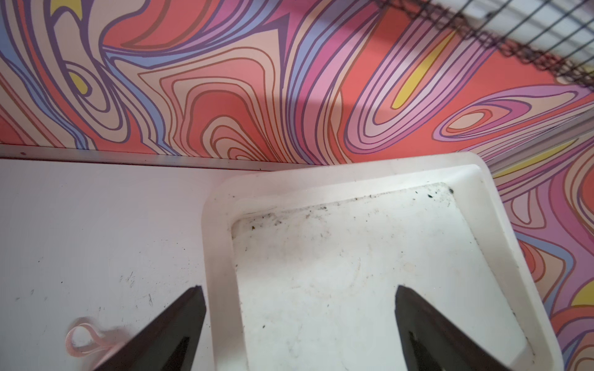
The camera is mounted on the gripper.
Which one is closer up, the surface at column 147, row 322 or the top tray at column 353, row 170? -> the top tray at column 353, row 170
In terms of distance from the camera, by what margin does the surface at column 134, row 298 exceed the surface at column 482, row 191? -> 3.4 inches
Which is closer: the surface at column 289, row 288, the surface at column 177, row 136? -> the surface at column 289, row 288
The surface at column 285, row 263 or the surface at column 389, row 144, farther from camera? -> the surface at column 389, row 144
